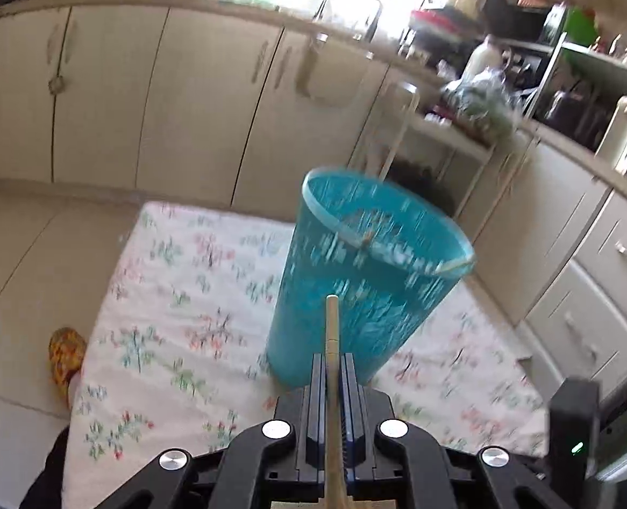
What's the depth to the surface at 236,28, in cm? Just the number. 83.1
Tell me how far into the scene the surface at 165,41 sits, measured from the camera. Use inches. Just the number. 31.6
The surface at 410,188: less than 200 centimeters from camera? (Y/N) Y
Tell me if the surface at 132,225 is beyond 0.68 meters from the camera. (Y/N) Y
